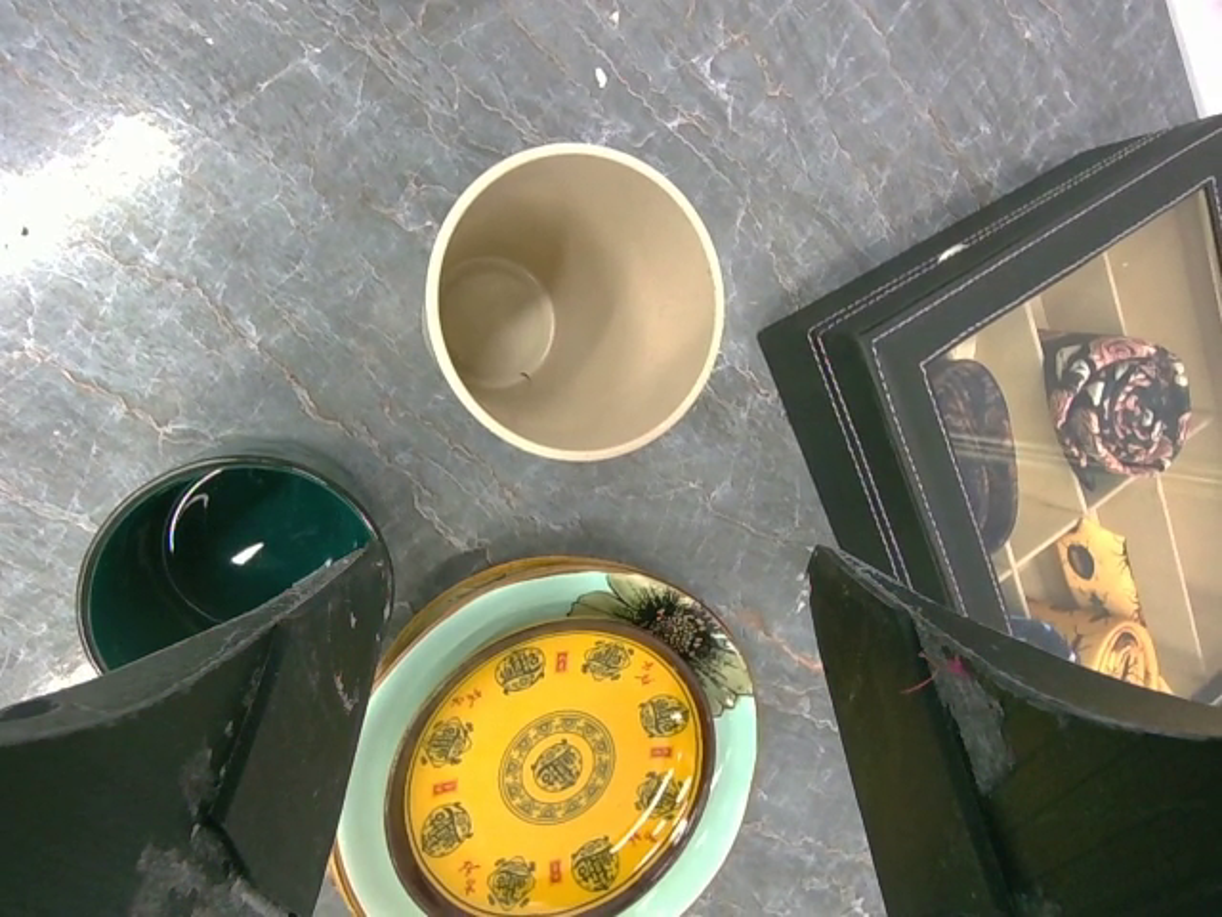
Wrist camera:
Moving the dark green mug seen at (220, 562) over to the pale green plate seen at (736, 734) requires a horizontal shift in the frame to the right.
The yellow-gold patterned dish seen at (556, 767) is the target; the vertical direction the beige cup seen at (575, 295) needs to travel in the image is down.
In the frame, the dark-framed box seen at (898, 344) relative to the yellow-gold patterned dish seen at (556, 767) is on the right.
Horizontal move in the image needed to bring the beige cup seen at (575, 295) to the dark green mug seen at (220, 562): left.
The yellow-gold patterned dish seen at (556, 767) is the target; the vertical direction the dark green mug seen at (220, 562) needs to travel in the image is down.
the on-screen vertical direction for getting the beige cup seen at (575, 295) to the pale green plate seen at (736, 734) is down
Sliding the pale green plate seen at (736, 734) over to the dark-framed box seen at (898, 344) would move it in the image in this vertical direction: up.
